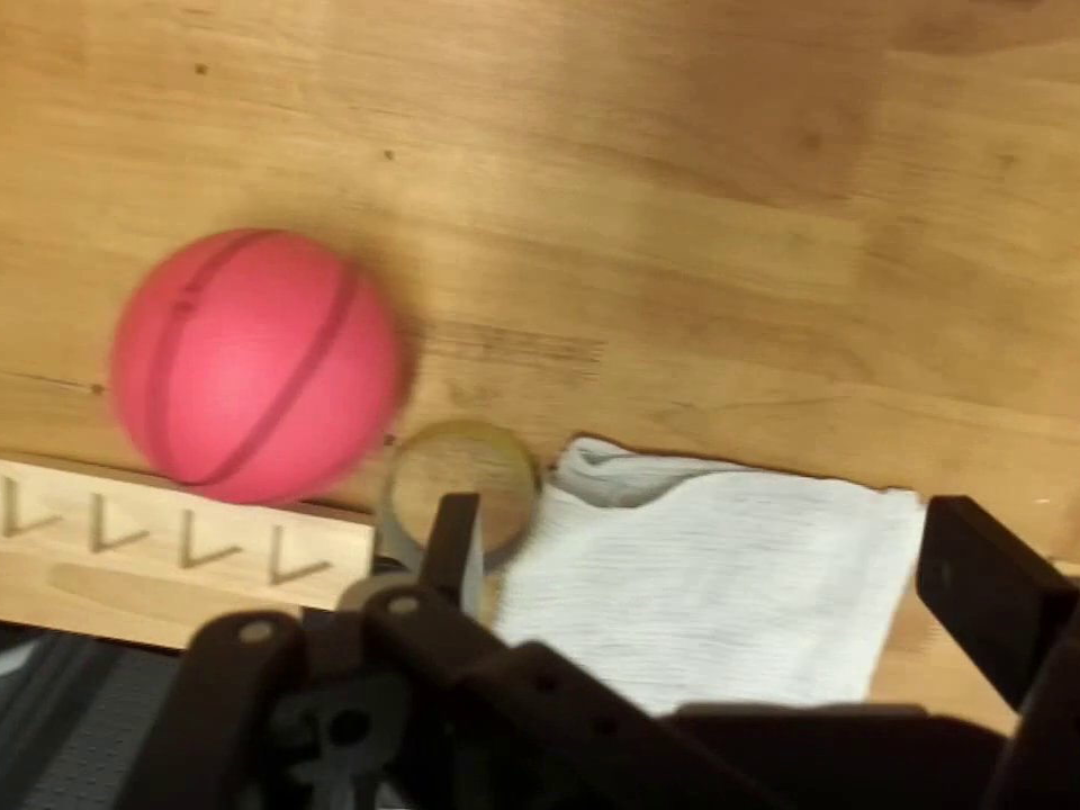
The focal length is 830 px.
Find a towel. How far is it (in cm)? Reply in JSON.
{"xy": [726, 585], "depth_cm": 44.7}
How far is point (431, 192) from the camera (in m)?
0.39
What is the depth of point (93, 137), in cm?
38.7
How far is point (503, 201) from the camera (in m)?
0.39
